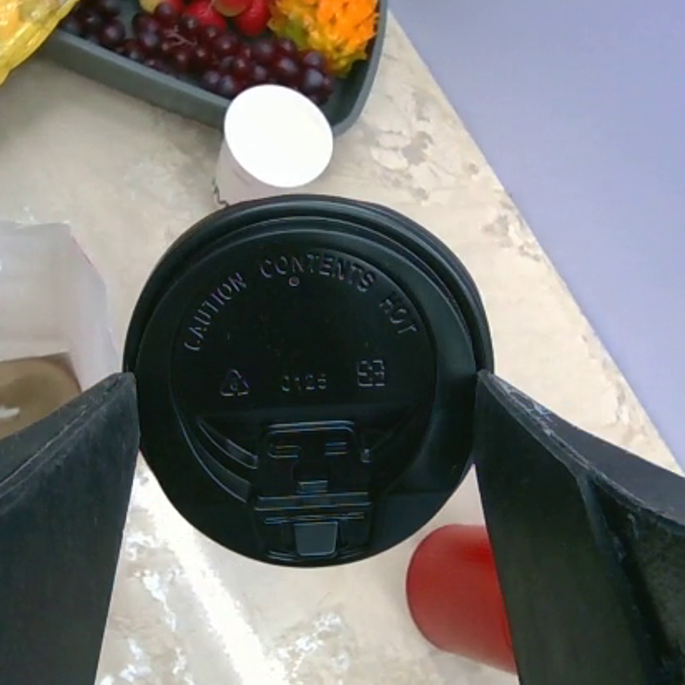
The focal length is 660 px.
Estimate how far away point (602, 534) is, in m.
0.080
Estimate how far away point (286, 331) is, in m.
0.142
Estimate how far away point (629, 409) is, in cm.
70.3
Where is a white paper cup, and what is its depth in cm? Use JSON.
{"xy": [278, 137], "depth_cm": 51.4}
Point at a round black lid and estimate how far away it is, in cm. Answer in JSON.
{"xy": [308, 341], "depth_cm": 14.2}
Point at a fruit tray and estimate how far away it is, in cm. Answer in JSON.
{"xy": [358, 83], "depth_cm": 62.9}
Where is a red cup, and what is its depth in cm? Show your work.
Pixel: (466, 599)
Edges: (438, 529), (468, 657)
Apparent span = √((468 − 438)² + (657 − 529)²) = 131 px
Actual span ≈ 10.2 cm
Depth = focal length × actual span / apparent span = 660 × 10.2 / 131 = 51.4 cm
